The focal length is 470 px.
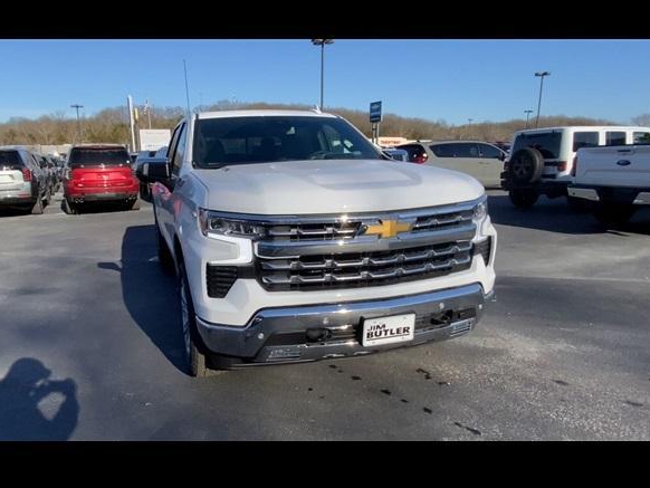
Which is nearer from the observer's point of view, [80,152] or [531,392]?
[531,392]

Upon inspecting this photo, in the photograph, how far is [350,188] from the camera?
8.70 feet

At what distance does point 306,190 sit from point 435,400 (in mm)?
1572

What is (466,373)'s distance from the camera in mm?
3355

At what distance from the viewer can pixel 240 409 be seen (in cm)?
291

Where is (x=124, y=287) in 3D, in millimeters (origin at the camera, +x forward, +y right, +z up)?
(5454, -2339, -508)

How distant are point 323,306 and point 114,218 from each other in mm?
10217

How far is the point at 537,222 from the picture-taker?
10.0 m

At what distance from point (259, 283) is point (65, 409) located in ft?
5.12

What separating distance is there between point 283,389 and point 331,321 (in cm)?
92

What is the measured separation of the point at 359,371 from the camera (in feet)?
11.1

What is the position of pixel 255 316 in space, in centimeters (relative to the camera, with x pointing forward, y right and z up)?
(249, -37, -38)

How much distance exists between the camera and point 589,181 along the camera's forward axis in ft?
28.0

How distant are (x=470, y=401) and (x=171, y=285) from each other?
12.2 feet

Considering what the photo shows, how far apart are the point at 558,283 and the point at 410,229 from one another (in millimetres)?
3729

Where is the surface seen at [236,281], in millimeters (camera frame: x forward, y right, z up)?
(2527, -479, -204)

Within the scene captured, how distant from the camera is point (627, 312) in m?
4.65

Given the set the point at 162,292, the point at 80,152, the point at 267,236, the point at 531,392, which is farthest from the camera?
the point at 80,152

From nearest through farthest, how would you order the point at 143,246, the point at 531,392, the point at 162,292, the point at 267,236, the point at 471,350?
the point at 267,236 < the point at 531,392 < the point at 471,350 < the point at 162,292 < the point at 143,246

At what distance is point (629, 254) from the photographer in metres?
7.14

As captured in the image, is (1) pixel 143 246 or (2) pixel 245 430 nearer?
(2) pixel 245 430

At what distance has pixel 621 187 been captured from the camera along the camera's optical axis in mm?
7869
